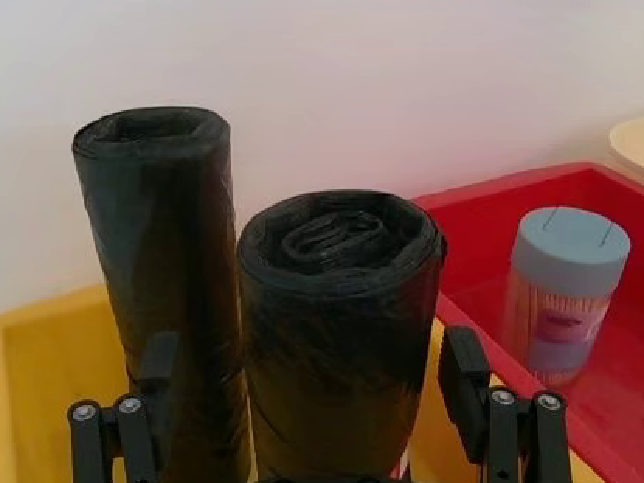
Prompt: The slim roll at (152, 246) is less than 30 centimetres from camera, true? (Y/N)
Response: Y

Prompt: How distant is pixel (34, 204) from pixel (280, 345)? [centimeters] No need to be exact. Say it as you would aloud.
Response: nineteen centimetres

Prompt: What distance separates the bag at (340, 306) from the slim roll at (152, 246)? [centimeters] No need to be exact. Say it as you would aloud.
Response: nine centimetres

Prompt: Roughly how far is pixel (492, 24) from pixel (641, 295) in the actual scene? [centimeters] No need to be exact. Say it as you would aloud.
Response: eighteen centimetres

